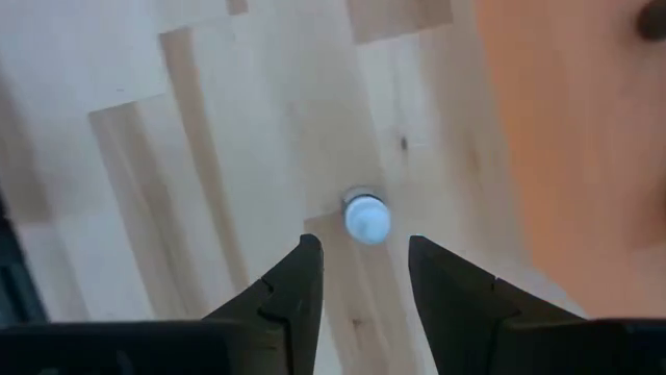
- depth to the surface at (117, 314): 17.4 cm.
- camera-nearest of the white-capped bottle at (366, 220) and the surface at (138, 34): The white-capped bottle at (366, 220).
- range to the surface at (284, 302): 6.4 cm.
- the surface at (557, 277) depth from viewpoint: 16.9 cm.
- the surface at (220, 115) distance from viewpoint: 15.9 cm.
